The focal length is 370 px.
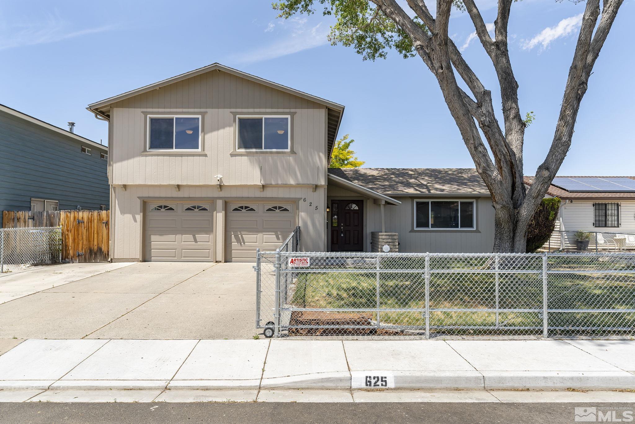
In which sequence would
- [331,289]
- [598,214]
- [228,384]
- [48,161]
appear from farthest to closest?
1. [598,214]
2. [48,161]
3. [331,289]
4. [228,384]

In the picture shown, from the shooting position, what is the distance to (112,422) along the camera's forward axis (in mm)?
3688

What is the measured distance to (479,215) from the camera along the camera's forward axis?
15.3 m

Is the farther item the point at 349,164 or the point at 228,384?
the point at 349,164

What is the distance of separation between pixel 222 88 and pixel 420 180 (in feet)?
30.3

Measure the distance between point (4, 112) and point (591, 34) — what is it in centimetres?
1896

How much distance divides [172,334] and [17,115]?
13.8m

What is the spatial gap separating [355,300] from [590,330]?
13.5 ft

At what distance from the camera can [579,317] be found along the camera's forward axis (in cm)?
700

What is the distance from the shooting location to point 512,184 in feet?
32.1

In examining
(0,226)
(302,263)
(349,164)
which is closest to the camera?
(302,263)

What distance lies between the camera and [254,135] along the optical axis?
1312 cm

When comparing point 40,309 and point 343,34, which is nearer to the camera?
point 40,309

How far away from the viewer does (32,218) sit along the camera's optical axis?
1341 centimetres

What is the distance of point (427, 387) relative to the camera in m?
4.54

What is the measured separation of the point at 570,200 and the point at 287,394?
2034 cm

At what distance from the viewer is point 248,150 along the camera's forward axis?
42.9 feet

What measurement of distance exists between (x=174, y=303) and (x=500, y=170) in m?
8.36

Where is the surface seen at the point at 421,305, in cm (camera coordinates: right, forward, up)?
(207, 743, -185)

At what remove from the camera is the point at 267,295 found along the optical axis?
8492 millimetres

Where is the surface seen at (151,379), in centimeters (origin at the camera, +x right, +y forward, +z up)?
(-202, 453, -202)

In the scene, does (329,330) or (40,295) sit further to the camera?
(40,295)

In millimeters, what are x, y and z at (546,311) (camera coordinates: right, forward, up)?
(3581, 5840, -1552)
